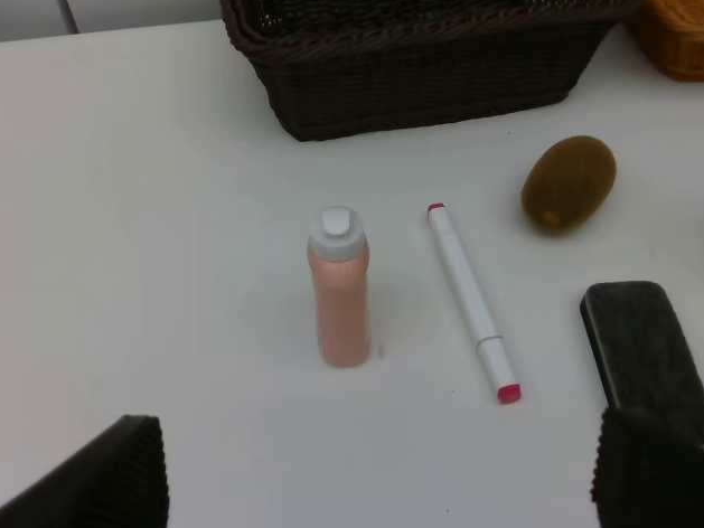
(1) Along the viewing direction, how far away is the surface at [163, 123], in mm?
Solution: About 570 mm.
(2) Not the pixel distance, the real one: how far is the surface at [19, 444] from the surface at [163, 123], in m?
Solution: About 0.280 m.
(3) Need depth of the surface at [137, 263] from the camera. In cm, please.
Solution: About 48.4 cm.
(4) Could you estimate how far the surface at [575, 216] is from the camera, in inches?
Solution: About 18.2 in.
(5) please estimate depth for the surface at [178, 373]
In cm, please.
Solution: About 43.2 cm.
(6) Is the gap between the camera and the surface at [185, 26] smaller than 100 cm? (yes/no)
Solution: Yes.
